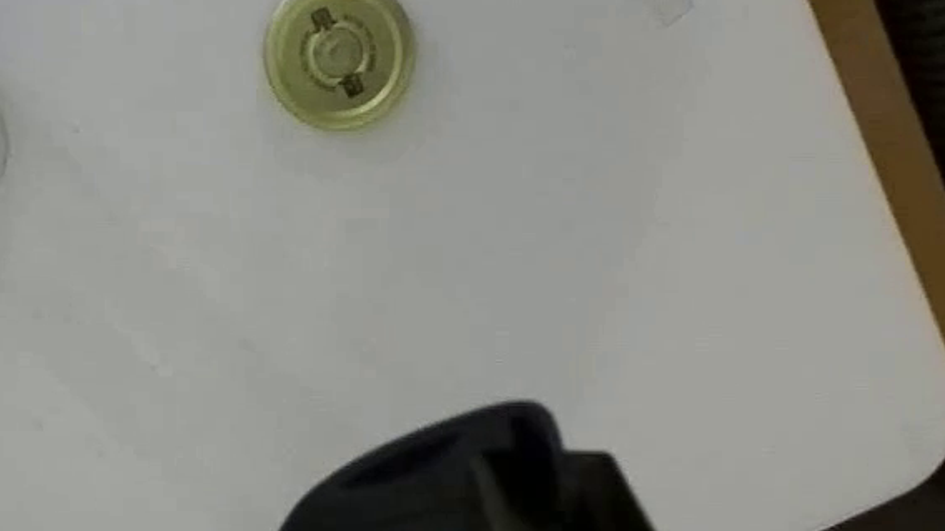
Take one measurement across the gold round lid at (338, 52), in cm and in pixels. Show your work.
Real size ≈ 6.6 cm
Endpoints: (265, 52), (413, 52)
Apparent size = 413 - 265 = 148 px
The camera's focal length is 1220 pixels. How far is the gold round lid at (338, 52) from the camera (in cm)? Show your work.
Depth = focal length × real size / apparent size = 1220 × 6.6 / 148 = 54.4 cm
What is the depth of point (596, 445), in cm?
61.6
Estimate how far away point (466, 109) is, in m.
0.562
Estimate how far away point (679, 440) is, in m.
0.615
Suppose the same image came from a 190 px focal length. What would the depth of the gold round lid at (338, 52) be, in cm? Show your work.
Depth = focal length × real size / apparent size = 190 × 6.6 / 148 = 8.5 cm
